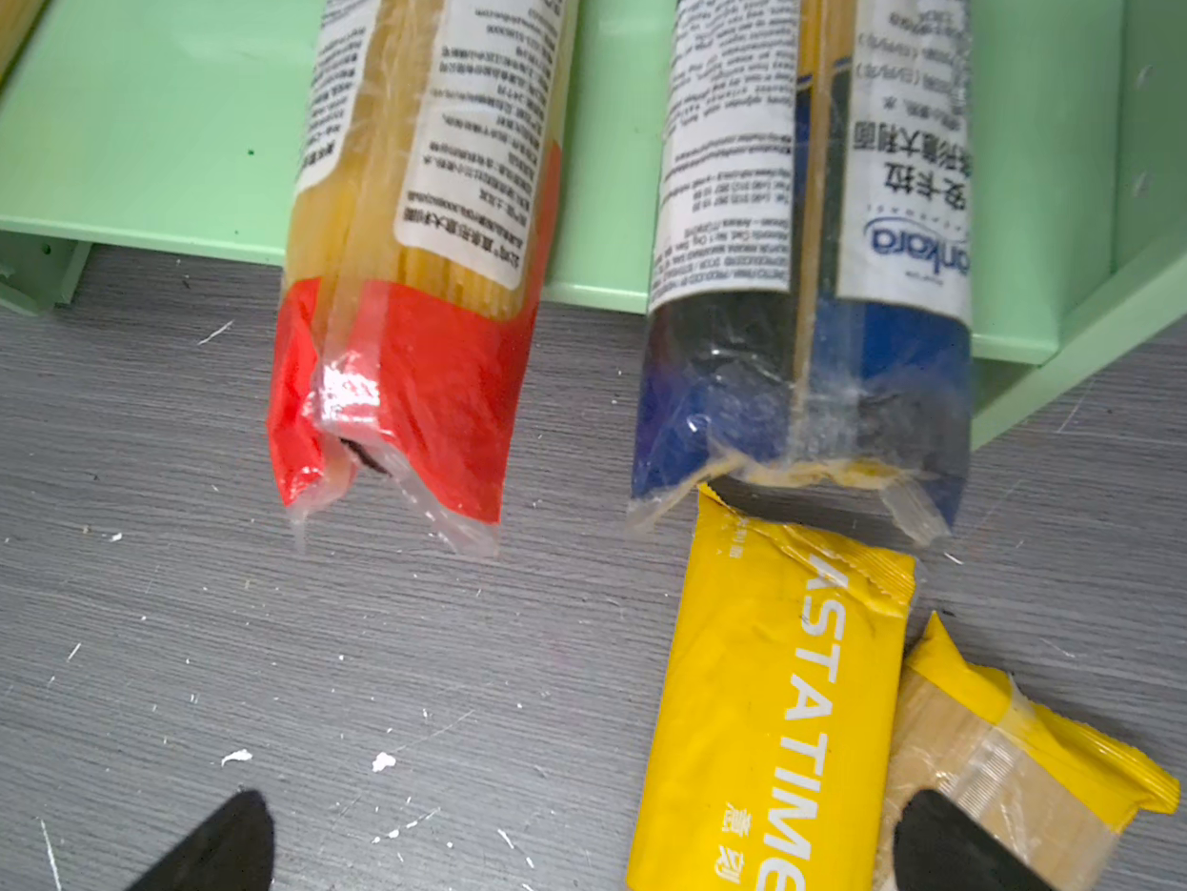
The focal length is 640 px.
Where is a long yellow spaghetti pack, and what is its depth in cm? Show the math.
Position in the image: (748, 884)
Endpoints: (650, 752), (882, 795)
Span in pixels = √((882 - 650)² + (795 - 752)²) = 236 px
Actual span ≈ 8.3 cm
Distance = focal length × actual span / span in pixels = 640 × 8.3 / 236 = 22.5 cm
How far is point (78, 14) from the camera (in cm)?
25.8
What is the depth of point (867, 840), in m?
0.219
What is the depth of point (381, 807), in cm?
28.7
